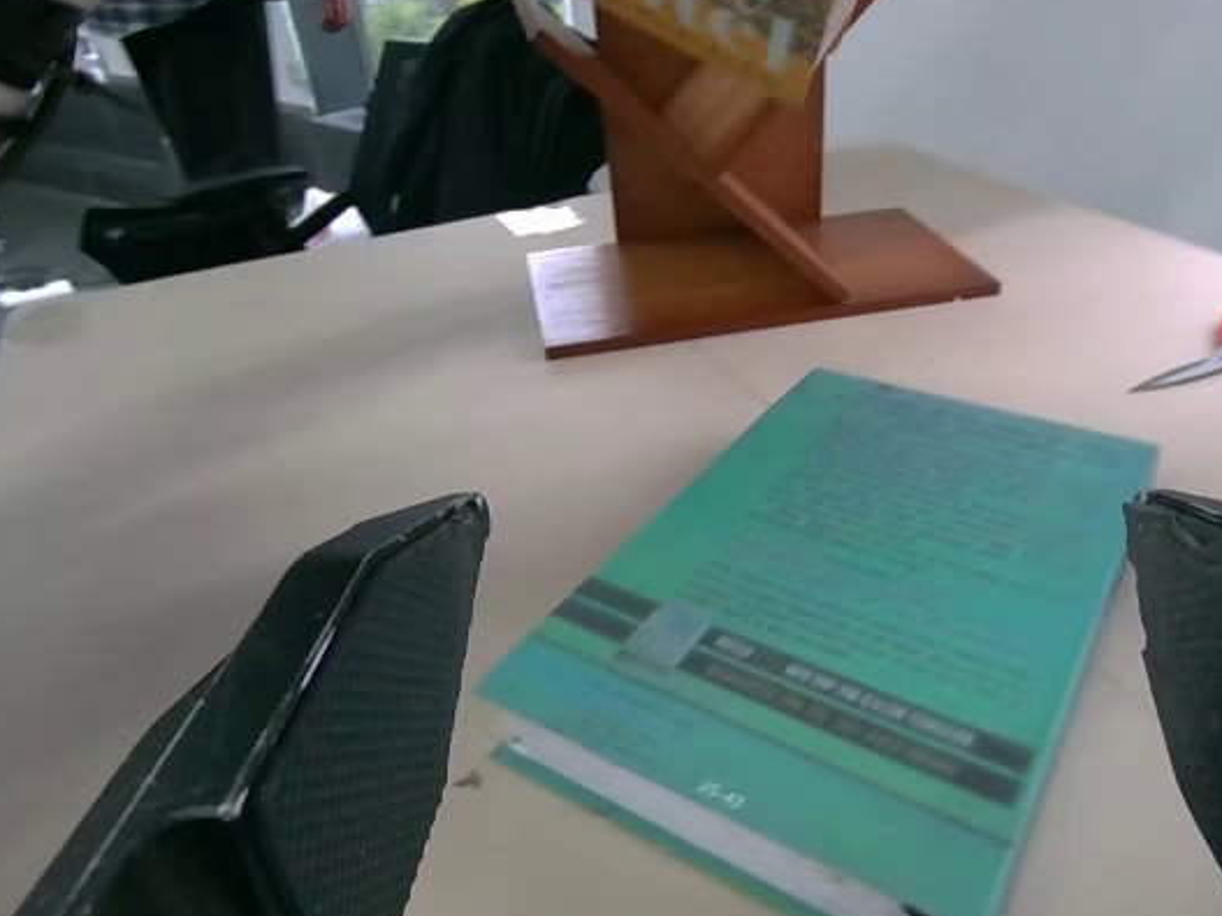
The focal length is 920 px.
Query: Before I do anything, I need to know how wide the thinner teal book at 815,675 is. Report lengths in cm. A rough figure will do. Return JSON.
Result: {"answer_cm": 15}
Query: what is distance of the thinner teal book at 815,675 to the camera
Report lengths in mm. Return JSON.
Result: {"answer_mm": 260}
